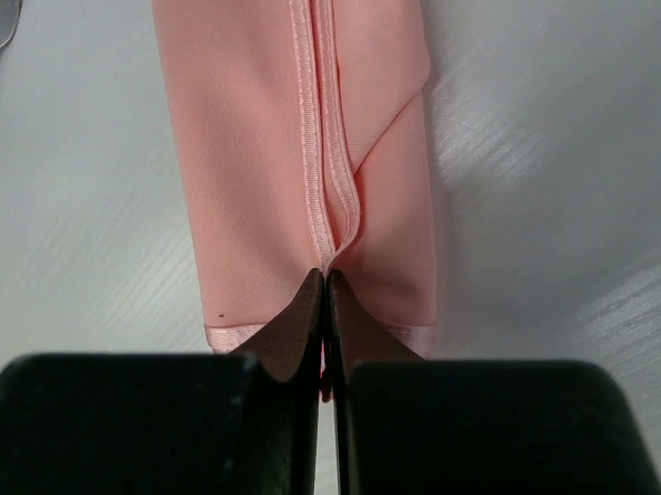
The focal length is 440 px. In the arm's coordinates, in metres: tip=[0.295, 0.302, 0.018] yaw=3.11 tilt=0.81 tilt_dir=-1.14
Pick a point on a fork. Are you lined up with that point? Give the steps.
Fork: pixel (1, 3)
Where the gripper would land, going straight down: (330, 275)
Gap right in the image ≈ -0.166 m
Gap up in the image ≈ 0.110 m
Image right, in the arm's axes = (cos(yaw), sin(yaw)) = (cos(3.11), sin(3.11)) = (-1.000, 0.032)
Image up, in the arm's axes = (-sin(yaw), cos(yaw)) = (-0.032, -1.000)
Move = gap right × image right + gap up × image up = -0.166 × (-1.000, 0.032) + 0.110 × (-0.032, -1.000) = (0.162, -0.115) m
Target = tip + move = (0.295, 0.302) + (0.162, -0.115) = (0.457, 0.187) m
Length of the move = √(0.162² + (-0.115)²) = 0.199 m
Lined up (within 0.02 m)? 0.199 ≥ 0.02, so no
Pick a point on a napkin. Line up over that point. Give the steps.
Napkin: pixel (294, 58)
Where the gripper would land, going straight down: (330, 275)
Gap right in the image ≈ -0.005 m
Gap up in the image ≈ 0.071 m
Image right, in the arm's axes = (cos(yaw), sin(yaw)) = (cos(3.11), sin(3.11)) = (-1.000, 0.032)
Image up, in the arm's axes = (-sin(yaw), cos(yaw)) = (-0.032, -1.000)
Move = gap right × image right + gap up × image up = -0.005 × (-1.000, 0.032) + 0.071 × (-0.032, -1.000) = (0.003, -0.071) m
Target = tip + move = (0.295, 0.302) + (0.003, -0.071) = (0.298, 0.231) m
Length of the move = √(0.003² + (-0.071)²) = 0.071 m
Lined up before the move (within 0.02 m)? 0.071 ≥ 0.02, so no
